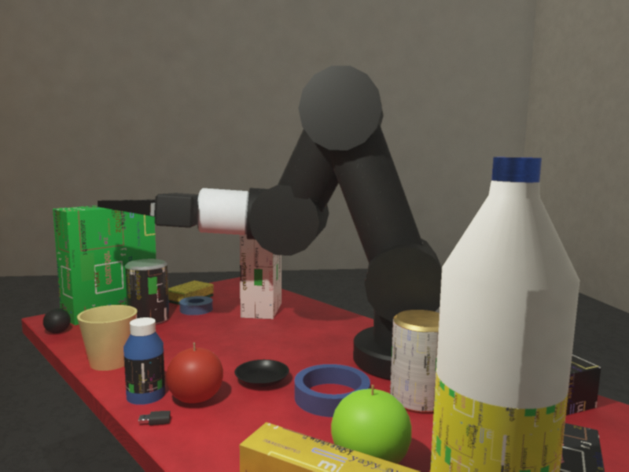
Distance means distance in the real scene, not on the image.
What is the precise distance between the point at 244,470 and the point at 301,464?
6.7cm

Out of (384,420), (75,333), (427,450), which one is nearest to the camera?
(384,420)

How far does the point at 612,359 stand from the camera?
2.41m

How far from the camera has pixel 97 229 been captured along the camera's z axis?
0.89 metres

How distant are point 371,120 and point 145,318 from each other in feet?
1.27

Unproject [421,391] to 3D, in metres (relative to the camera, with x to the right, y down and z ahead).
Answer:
(0.129, 0.187, 0.593)

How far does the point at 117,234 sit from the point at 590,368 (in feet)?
2.61

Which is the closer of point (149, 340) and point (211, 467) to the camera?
point (211, 467)

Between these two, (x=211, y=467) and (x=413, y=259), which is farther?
(x=413, y=259)

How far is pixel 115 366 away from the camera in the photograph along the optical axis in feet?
2.33

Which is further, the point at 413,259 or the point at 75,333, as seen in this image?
the point at 75,333

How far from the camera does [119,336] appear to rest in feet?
2.30

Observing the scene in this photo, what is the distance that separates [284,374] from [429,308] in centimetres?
22.0

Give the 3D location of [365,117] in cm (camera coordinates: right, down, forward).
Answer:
(6.7, -15.4, 64.1)

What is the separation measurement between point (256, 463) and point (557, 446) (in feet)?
0.86

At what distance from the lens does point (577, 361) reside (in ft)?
2.05

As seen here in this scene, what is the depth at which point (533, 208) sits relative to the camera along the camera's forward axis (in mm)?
314

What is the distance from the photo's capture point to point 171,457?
1.668 ft

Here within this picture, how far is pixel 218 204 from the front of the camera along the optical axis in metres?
0.76

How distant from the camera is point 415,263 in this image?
662mm

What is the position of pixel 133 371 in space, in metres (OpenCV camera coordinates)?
(-0.223, 0.167, 0.606)

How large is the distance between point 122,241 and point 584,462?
80.9 centimetres

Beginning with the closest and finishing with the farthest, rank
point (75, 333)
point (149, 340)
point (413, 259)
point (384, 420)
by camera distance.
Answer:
point (384, 420) < point (149, 340) < point (413, 259) < point (75, 333)
